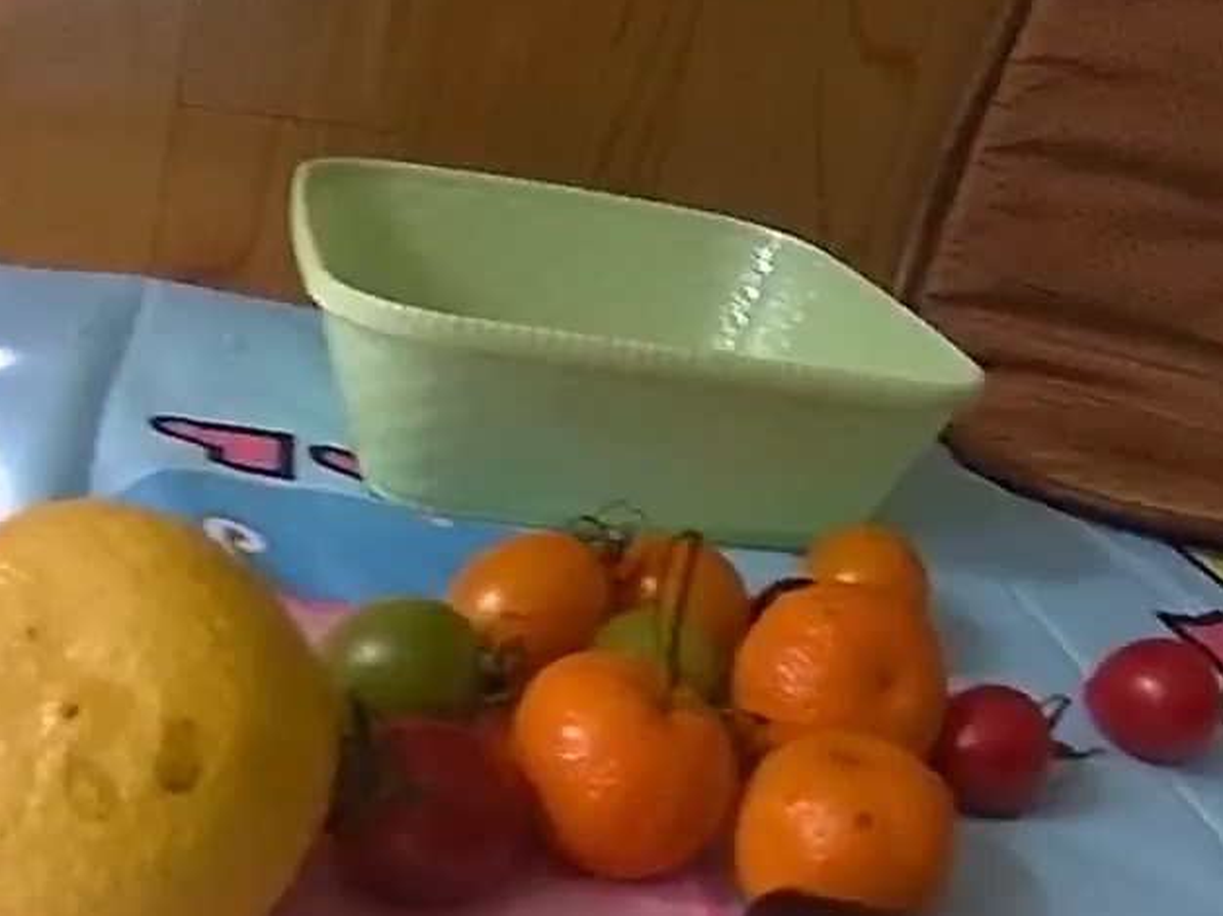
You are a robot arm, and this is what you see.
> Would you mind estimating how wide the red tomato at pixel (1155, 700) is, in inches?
1.2
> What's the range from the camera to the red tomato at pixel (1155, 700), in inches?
12.3
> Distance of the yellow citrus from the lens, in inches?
6.5
